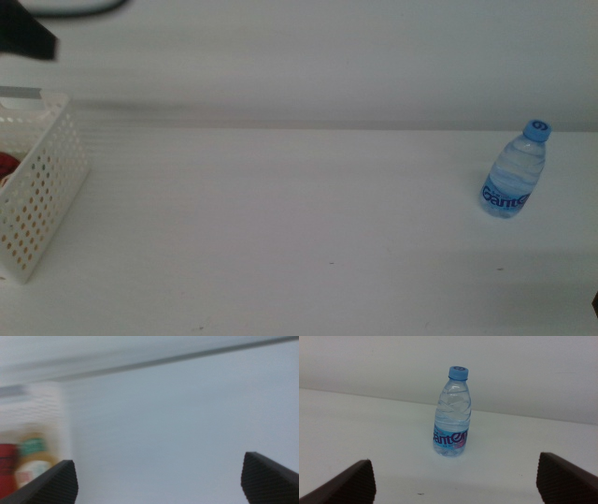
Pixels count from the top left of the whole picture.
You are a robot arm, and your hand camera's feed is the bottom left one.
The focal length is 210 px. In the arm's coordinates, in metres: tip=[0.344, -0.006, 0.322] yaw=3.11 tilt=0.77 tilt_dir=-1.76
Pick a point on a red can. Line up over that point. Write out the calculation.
Red can: pixel (6, 473)
Spot straight below the gripper: (131, 495)
Offset right in the picture: about -0.209 m
Offset up in the picture: about 0.039 m
Picture right, in the arm's axes = (cos(yaw), sin(yaw)) = (cos(3.11), sin(3.11)) = (-1.000, 0.032)
Picture up, in the arm's axes = (-sin(yaw), cos(yaw)) = (-0.032, -1.000)
Move = offset right * picture right + offset up * picture up = -0.209 * (-1.000, 0.032) + 0.039 * (-0.032, -1.000) = (0.208, -0.046) m
Target = tip + move = (0.344, -0.006) + (0.208, -0.046) = (0.552, -0.052) m
Distance to move = sqrt(0.208^2 + (-0.046)^2) = 0.213 m
Lined up already (within 0.02 m)? 0.213 >= 0.02, so no
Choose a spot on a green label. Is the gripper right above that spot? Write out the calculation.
Green label: pixel (32, 446)
Spot straight below the gripper: (131, 495)
Offset right in the picture: about -0.185 m
Offset up in the picture: about 0.091 m
Picture right, in the arm's axes = (cos(yaw), sin(yaw)) = (cos(3.11), sin(3.11)) = (-1.000, 0.032)
Picture up, in the arm's axes = (-sin(yaw), cos(yaw)) = (-0.032, -1.000)
Move = offset right * picture right + offset up * picture up = -0.185 * (-1.000, 0.032) + 0.091 * (-0.032, -1.000) = (0.182, -0.097) m
Target = tip + move = (0.344, -0.006) + (0.182, -0.097) = (0.526, -0.103) m
Distance to move = sqrt(0.182^2 + (-0.097)^2) = 0.206 m
Lined up (within 0.02 m)? 0.206 >= 0.02, so no
